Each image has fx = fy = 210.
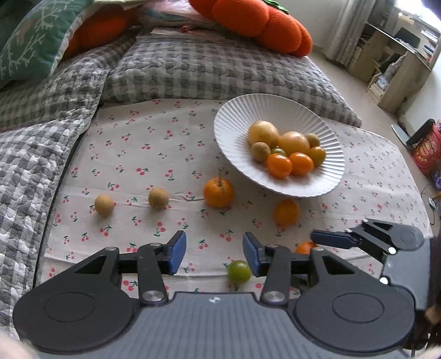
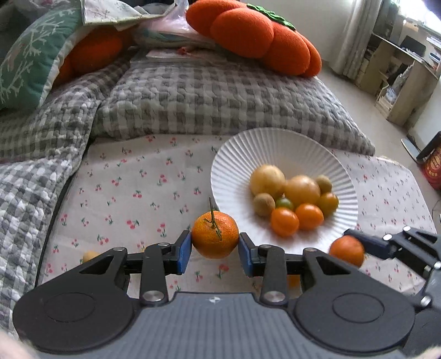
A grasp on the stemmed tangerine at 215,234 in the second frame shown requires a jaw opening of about 3cm.
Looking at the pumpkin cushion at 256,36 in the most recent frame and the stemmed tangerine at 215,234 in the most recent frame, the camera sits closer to the stemmed tangerine.
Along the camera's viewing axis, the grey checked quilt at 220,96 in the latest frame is 33cm out.
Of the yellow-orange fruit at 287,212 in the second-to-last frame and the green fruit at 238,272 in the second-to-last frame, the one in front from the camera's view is the green fruit.
